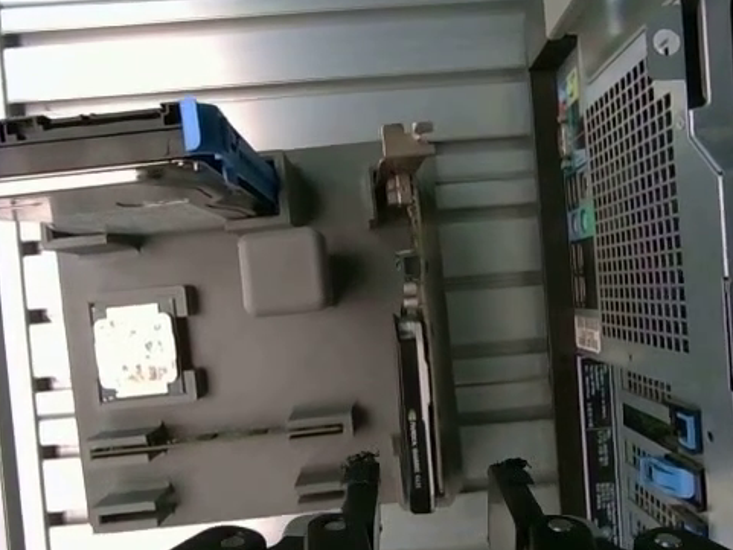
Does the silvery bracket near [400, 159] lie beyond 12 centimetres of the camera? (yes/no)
Yes.
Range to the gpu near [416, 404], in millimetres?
Approx. 265 millimetres.
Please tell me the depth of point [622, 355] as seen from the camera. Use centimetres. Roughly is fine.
Approx. 26 centimetres.
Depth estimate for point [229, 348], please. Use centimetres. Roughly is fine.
Approx. 34 centimetres.
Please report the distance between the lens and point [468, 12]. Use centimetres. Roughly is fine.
Approx. 35 centimetres.
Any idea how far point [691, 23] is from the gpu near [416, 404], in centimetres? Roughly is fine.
Approx. 18 centimetres.
